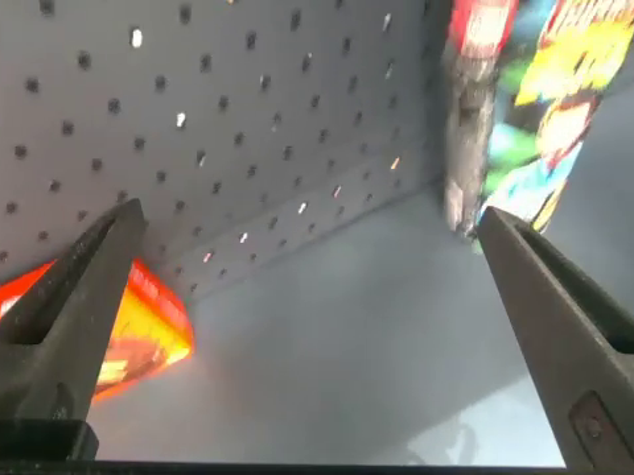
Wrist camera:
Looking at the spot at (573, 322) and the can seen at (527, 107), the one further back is the can seen at (527, 107).
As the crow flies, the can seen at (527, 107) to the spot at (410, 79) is 3.0 inches.
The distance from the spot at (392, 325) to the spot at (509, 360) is 2.7 inches.
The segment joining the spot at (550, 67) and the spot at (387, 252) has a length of 5.9 inches.
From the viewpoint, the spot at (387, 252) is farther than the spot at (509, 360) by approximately 2.3 inches.
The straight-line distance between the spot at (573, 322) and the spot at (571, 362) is 0.3 inches.
